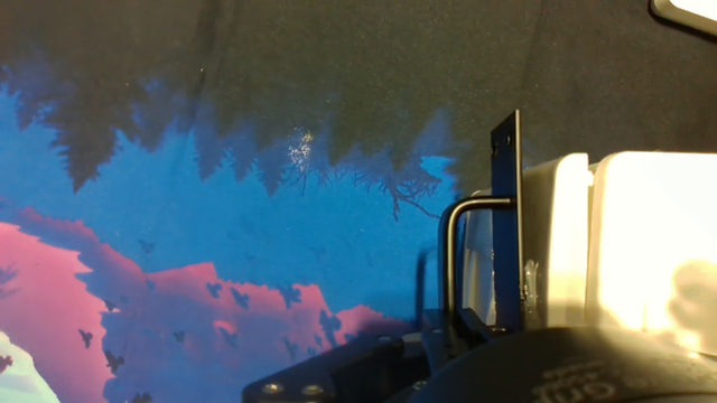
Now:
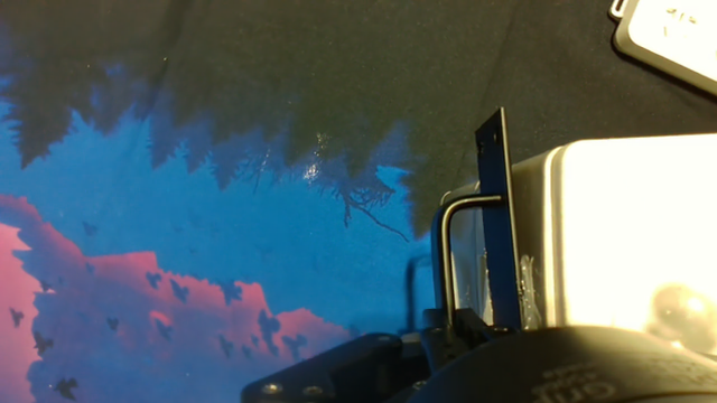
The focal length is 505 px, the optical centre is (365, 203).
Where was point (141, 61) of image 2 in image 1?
[178, 74]
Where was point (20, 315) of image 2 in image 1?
[89, 335]
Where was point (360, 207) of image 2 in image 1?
[408, 200]
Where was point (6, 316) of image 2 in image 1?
[76, 337]
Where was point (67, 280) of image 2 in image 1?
[131, 297]
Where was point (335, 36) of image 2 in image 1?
[367, 29]
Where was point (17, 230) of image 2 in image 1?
[77, 253]
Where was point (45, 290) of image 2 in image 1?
[110, 310]
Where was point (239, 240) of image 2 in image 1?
[292, 243]
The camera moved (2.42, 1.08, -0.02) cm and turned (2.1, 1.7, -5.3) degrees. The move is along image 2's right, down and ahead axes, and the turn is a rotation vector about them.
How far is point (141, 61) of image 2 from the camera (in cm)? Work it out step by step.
Match in image 1: (178, 74)
Lens distortion: small
Without the rotation = (178, 74) rotated by (-2.1, -1.7, 5.3) degrees = (175, 75)
Parallax in x = 175 - 141 = 34 px
Pixels from centre = 175 - 365 = -190 px
Depth = (focal length * move right - pixels from centre * move ahead) / parallax = (505 * 2.42 - (-190) * (-0.02)) / 34 = (1222.1 - 3.8) / 34 = 1218.3 / 34 = 35.8 cm
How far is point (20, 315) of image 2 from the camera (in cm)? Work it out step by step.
Match in image 1: (89, 335)
Lens distortion: small
Without the rotation = (89, 335) rotated by (-2.1, -1.7, 5.3) degrees = (54, 330)
Parallax in x = 54 - 20 = 34 px
Pixels from centre = 54 - 365 = -311 px
Depth = (focal length * move right - pixels from centre * move ahead) / parallax = (505 * 2.42 - (-311) * (-0.02)) / 34 = (1222.1 - 6.22) / 34 = 1215.88 / 34 = 35.8 cm
